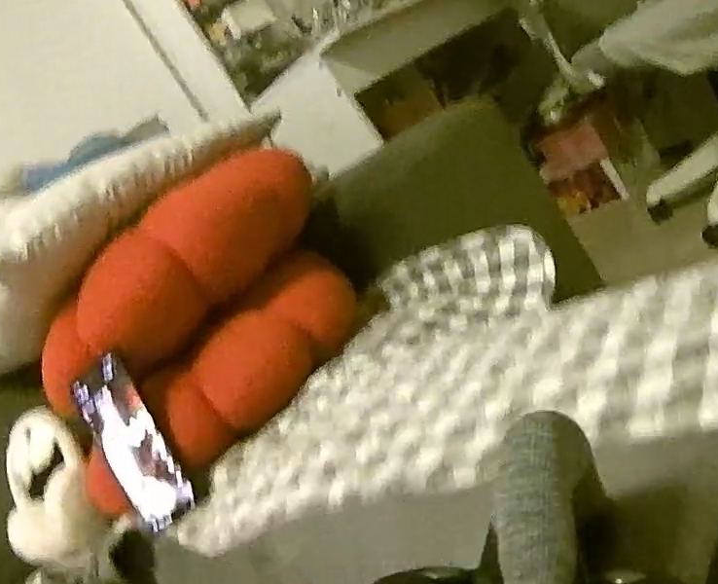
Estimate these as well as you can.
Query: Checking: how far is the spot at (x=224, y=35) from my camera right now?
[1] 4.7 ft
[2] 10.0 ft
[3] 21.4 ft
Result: [1]
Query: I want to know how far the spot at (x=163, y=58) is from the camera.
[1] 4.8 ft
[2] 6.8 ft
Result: [1]
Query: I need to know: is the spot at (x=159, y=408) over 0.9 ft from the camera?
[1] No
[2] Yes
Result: [2]
